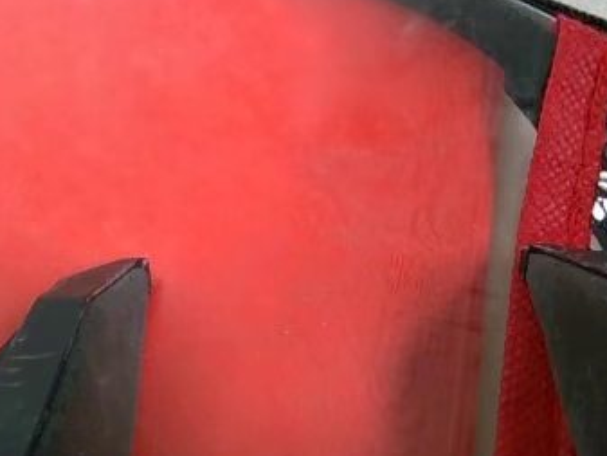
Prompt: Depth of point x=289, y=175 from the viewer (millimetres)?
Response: 118 mm

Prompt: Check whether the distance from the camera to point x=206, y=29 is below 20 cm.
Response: Yes

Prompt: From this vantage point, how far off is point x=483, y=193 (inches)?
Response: 4.7 in

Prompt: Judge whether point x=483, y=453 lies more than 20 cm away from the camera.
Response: No

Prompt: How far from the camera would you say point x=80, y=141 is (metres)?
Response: 0.118 m

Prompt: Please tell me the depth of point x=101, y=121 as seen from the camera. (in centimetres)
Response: 12.0 cm

